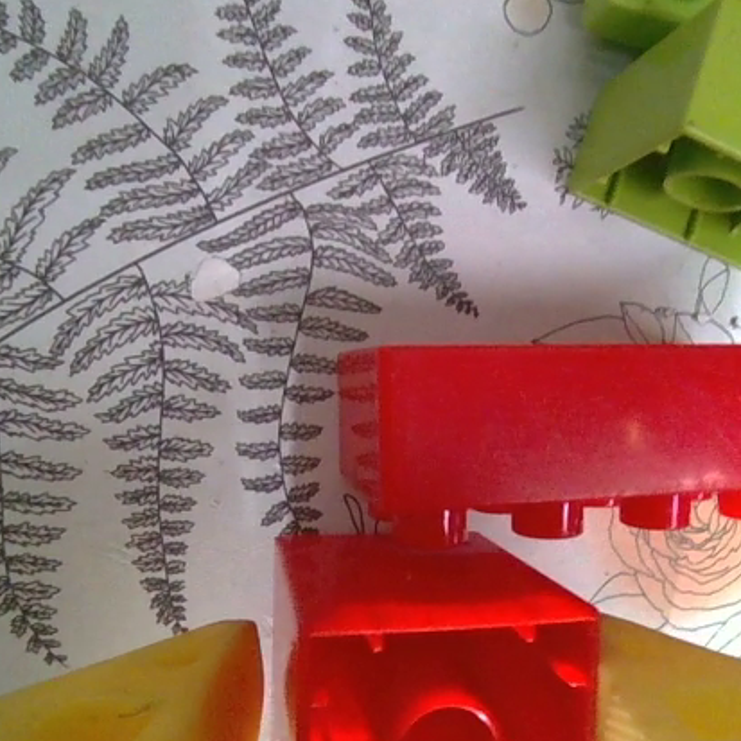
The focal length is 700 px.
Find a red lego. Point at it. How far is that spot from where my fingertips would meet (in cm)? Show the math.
Where the fingertips would meet: at (408, 651), depth ≈ 9.4 cm
Red lego: at (539, 435), depth ≈ 8.4 cm
Ahead = object depth − fingertip depth = 8.4 − 9.4 = -1.0 cm
Right of the fingertips ≈ 1.5 cm
Down from the fingertips ≈ -3.0 cm
Distance = √(ahead² + right² + down²) = √((-1.0)² + 1.5² + (-3.0)²) = 3.5 cm
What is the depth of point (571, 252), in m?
0.117
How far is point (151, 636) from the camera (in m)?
0.103
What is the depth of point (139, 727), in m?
0.068
